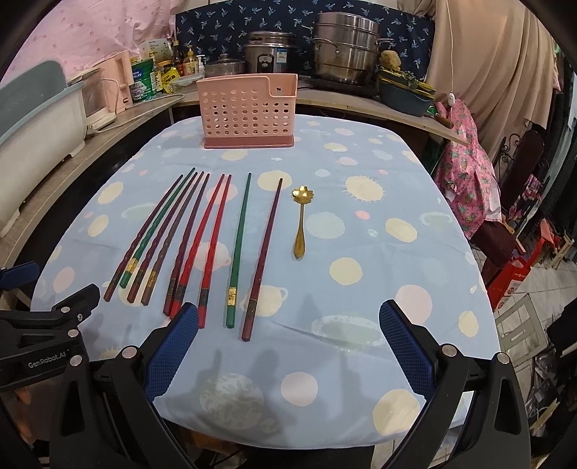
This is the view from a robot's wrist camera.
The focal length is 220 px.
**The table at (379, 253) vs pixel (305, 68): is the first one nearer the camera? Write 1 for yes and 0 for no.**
1

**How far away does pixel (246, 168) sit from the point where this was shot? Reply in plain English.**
Pixel (246, 168) appears at a camera distance of 35.3 centimetres.

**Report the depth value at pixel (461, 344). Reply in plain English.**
From the viewpoint of this photo, pixel (461, 344) is 16.8 centimetres away.

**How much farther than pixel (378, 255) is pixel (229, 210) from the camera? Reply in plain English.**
The range offset of pixel (229, 210) beyond pixel (378, 255) is 4.3 centimetres.

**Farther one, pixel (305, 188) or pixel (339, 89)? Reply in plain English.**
Given pixel (305, 188) and pixel (339, 89), the farther one from the lens is pixel (339, 89).

